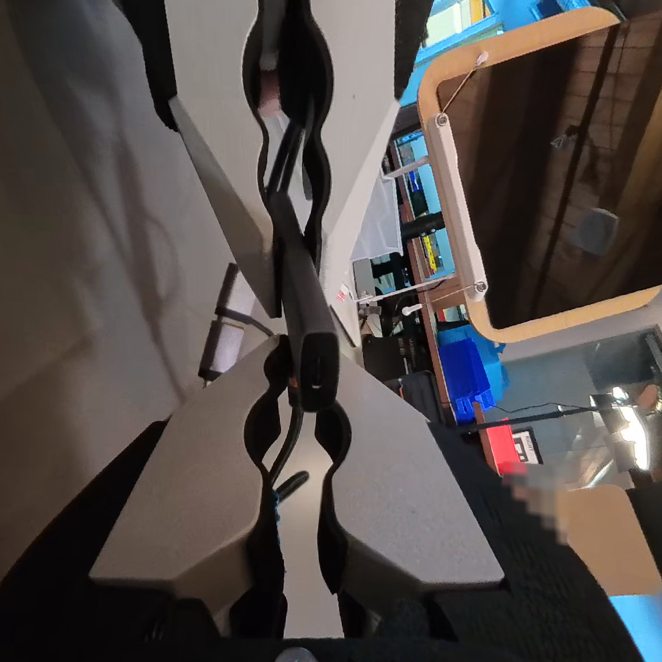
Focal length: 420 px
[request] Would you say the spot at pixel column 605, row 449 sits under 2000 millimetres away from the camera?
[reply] no
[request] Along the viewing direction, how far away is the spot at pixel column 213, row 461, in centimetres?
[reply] 8.1 centimetres
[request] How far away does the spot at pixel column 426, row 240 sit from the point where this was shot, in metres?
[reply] 2.997 metres
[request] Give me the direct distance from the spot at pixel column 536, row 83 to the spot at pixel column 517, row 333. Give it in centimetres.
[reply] 28.1 centimetres
